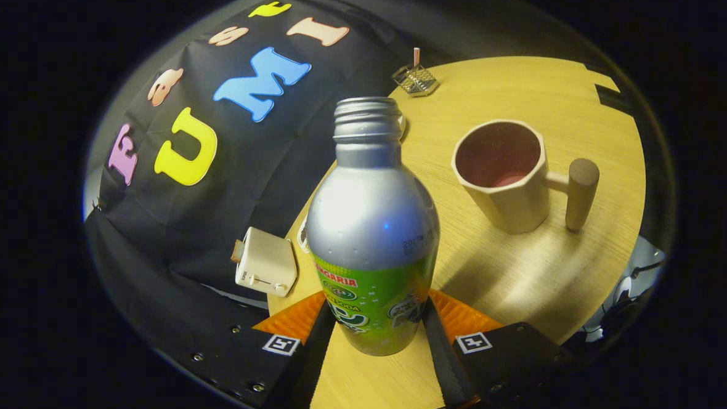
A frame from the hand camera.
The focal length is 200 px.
Straight-line distance, the small white toaster-like box seen at <265, 263> to the round wooden table seen at <533, 278>: 507 millimeters.
Of the two, the beige faceted cup seen at <502, 174> and the round wooden table seen at <533, 278>, the farther is the beige faceted cup.
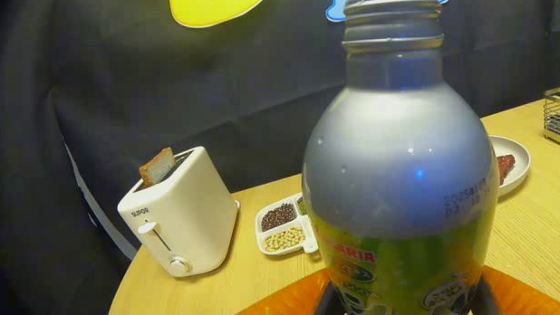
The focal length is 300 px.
Straight-line distance, the spot at pixel <193, 49> to the orange flat coaster seen at <535, 309>: 752 millimeters.
Of the two, the orange flat coaster seen at <535, 309> and the white plate seen at <513, 164>, the farther is the white plate.
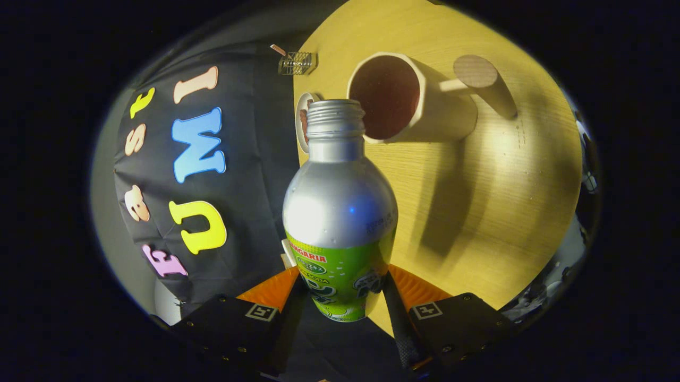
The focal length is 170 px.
Straight-line distance, the spot at pixel <215, 271> to the bottle seen at <340, 212>: 979 millimeters.
Of the two, the bottle seen at <340, 212> and the spot at pixel <258, 231>, the farther is the spot at pixel <258, 231>.
